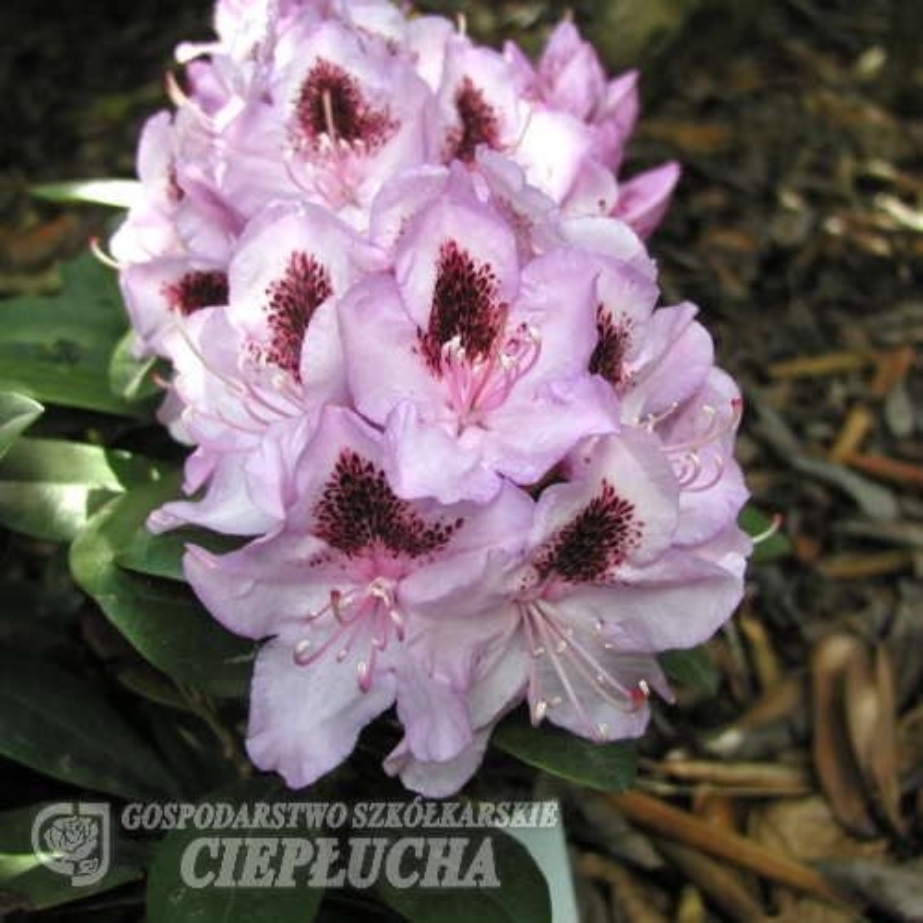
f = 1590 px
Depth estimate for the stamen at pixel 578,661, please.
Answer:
313 mm from the camera.
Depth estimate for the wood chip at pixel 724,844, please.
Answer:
415 mm from the camera.
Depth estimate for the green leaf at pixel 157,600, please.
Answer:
324 mm from the camera.
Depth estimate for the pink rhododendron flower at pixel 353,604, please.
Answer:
307 mm from the camera.
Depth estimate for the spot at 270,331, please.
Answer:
320 mm from the camera.
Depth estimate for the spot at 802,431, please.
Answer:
552 mm from the camera.
